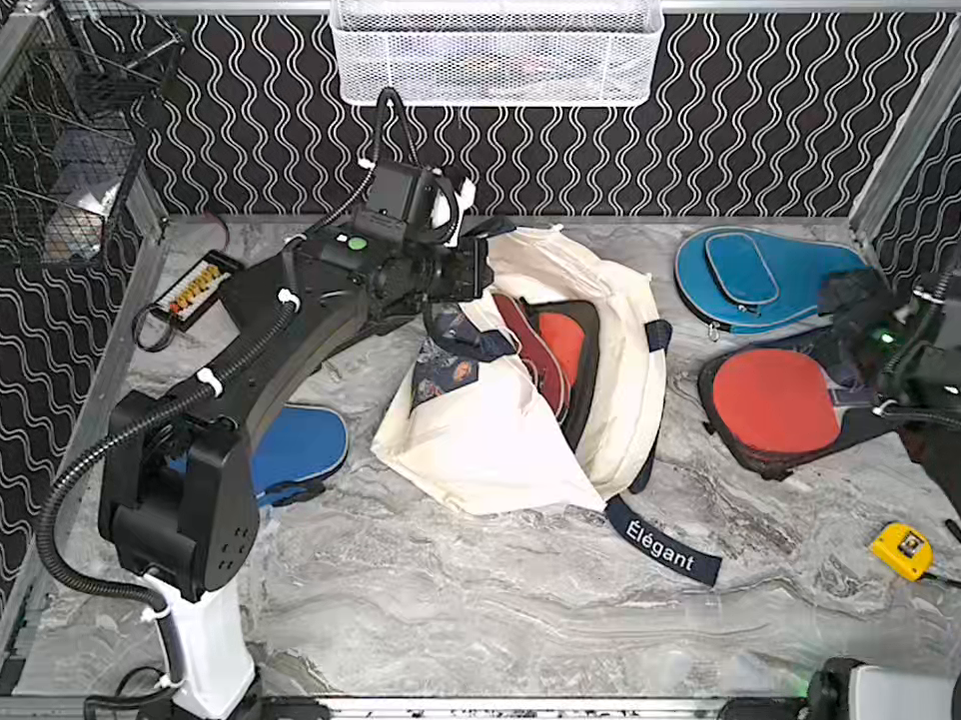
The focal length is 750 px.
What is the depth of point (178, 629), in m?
0.559
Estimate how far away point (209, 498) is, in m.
0.474
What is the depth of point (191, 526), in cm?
48.5
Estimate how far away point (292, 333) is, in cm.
55.8
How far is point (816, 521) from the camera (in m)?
0.914
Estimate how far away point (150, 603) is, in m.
0.532
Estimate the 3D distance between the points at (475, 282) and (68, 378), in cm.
62.8
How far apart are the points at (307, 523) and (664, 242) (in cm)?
69.7
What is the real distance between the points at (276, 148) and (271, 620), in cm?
68.5
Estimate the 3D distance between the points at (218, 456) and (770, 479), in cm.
72.7
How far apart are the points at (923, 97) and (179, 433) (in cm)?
108.1
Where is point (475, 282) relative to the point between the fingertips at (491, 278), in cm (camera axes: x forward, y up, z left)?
-11.0, -0.7, 2.1
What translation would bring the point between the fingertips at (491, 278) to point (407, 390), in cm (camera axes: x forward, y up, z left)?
7.5, -14.2, 10.6
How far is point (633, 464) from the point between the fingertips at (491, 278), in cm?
26.7
